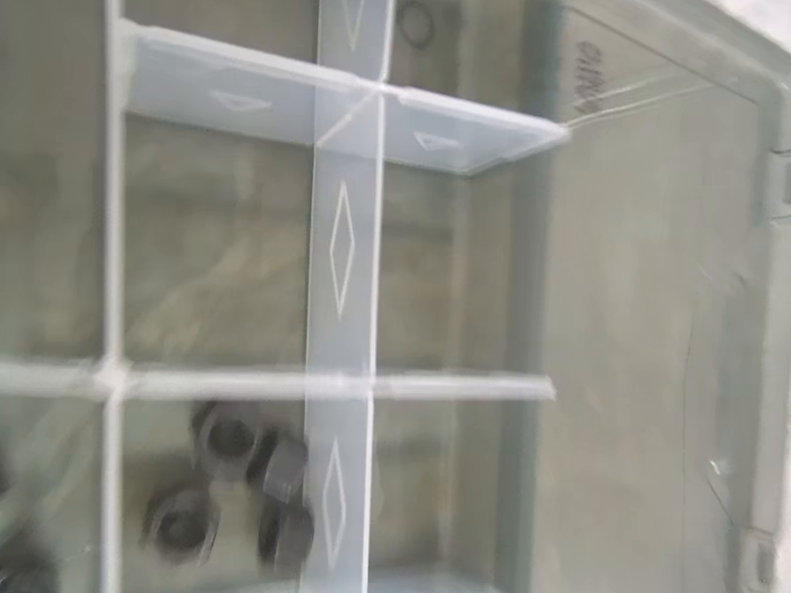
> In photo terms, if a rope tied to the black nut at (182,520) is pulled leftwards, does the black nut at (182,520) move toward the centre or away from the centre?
away from the centre
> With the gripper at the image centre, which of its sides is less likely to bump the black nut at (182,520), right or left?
right
